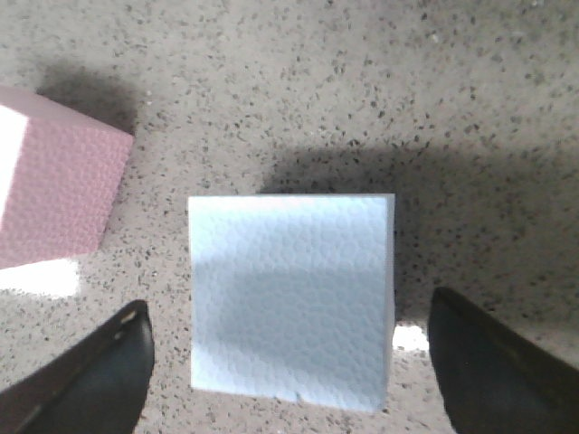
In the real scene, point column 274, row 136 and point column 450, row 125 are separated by 7.0 cm, point to point.
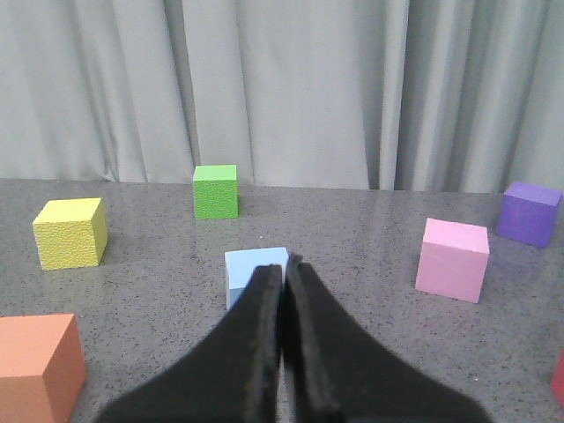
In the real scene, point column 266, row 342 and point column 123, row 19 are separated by 66.4 cm, point to point.
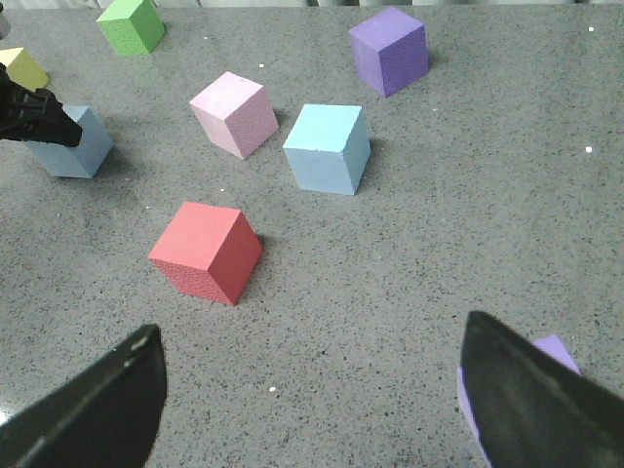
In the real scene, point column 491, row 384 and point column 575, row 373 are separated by 2.0 cm, point to point.
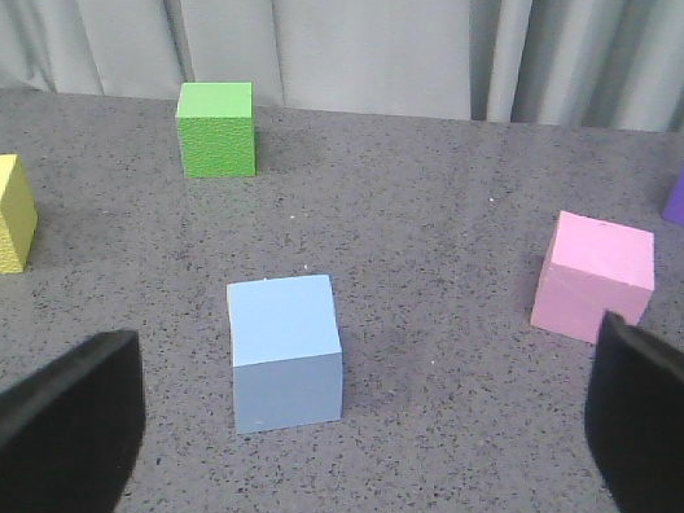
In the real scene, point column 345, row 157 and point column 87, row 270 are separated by 24.5 cm, point to point.
